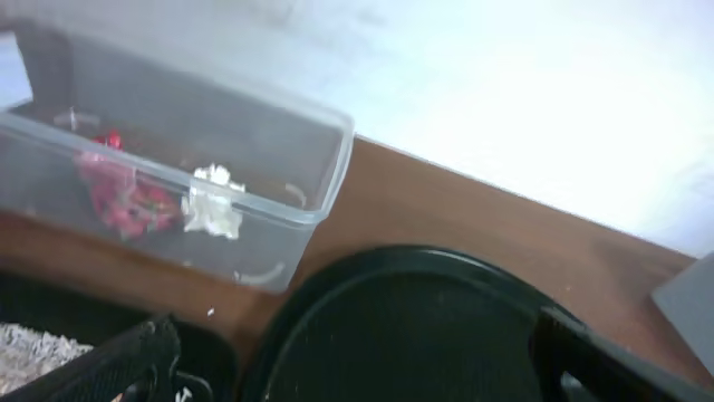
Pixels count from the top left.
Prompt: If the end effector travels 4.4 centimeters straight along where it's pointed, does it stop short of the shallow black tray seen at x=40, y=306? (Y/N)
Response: Y

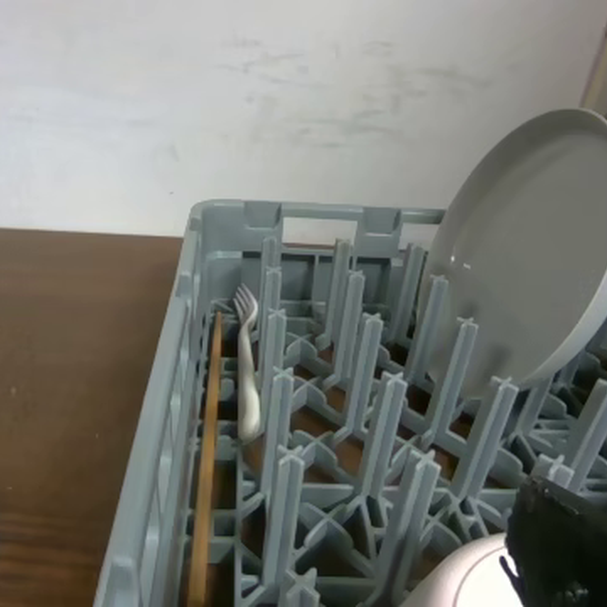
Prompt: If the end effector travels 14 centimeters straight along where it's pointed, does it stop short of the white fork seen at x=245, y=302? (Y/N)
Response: Y

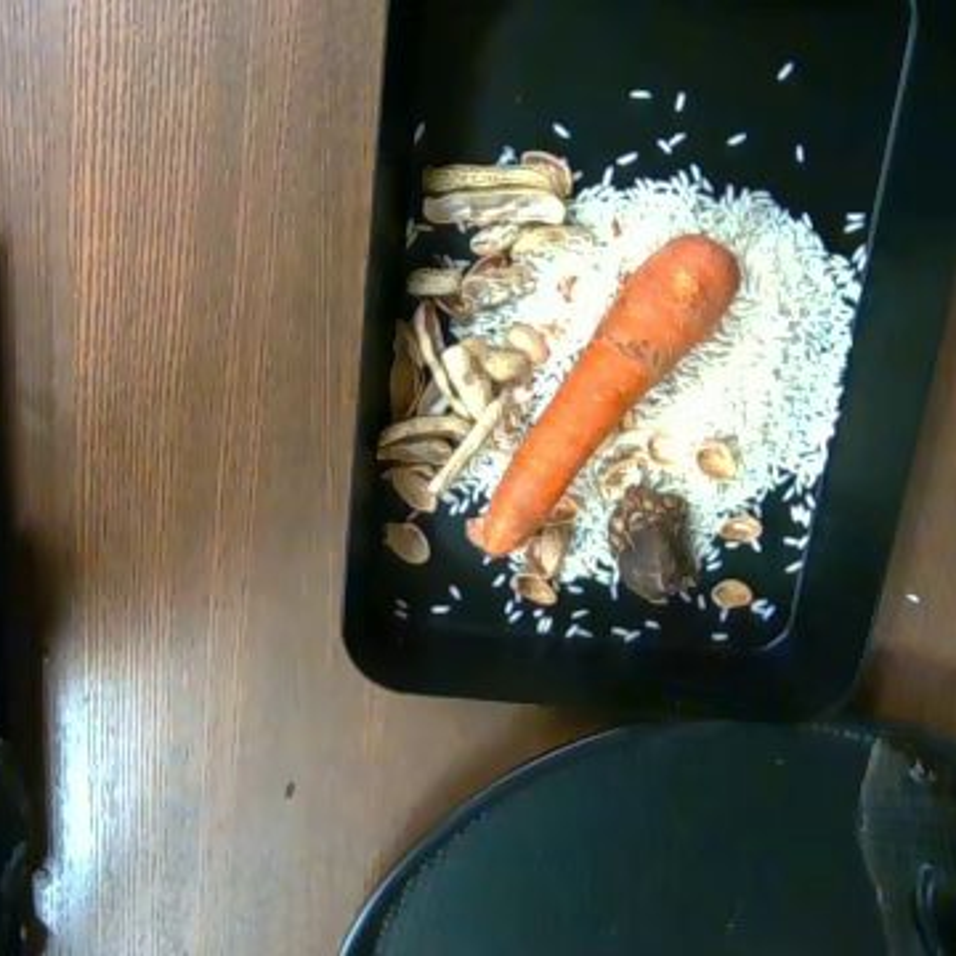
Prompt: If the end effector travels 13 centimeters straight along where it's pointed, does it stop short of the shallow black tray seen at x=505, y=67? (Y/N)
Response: Y

